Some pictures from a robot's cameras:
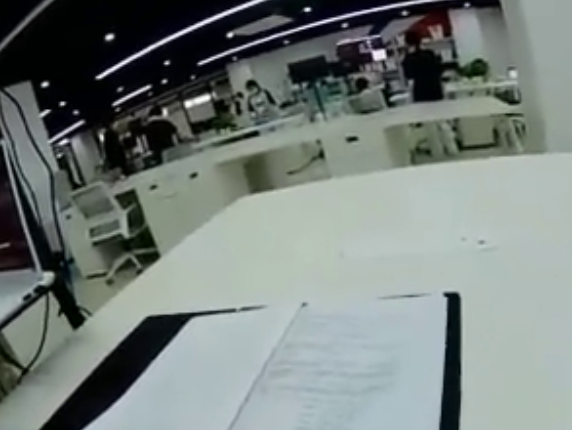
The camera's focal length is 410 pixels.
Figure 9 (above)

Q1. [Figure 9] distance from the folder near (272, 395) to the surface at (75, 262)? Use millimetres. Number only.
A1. 3930

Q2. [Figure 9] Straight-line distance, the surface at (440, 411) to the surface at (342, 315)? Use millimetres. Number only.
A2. 195

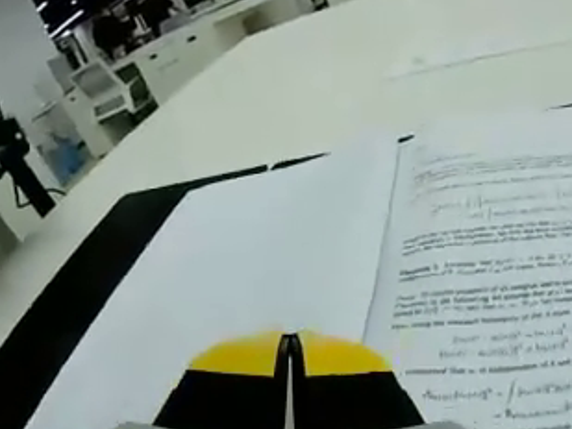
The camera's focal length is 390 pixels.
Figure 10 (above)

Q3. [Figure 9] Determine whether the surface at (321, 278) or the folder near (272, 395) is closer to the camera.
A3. folder near (272, 395)

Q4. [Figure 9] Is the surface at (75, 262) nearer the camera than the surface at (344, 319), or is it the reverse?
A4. surface at (344, 319)

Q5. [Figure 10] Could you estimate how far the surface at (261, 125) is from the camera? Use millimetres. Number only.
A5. 387

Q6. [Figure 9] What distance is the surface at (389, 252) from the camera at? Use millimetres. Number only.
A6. 626

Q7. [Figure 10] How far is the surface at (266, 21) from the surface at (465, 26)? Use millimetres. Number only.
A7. 2923

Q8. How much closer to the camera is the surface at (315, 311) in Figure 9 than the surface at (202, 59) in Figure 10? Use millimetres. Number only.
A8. 1917

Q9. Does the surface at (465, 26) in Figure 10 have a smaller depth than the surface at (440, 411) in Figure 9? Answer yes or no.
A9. No.

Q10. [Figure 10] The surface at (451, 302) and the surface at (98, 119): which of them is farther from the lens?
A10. surface at (98, 119)

